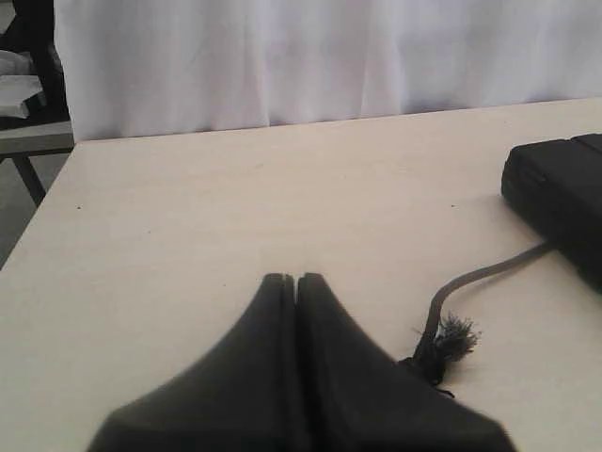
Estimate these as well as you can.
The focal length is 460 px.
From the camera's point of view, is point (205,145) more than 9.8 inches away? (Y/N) Y
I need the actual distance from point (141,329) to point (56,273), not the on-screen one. About 11.6 centimeters
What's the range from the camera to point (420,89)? About 67.4 centimeters
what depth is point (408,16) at About 61.4 centimeters
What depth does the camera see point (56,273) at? About 41.6 centimeters
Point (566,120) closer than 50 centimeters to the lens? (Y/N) N
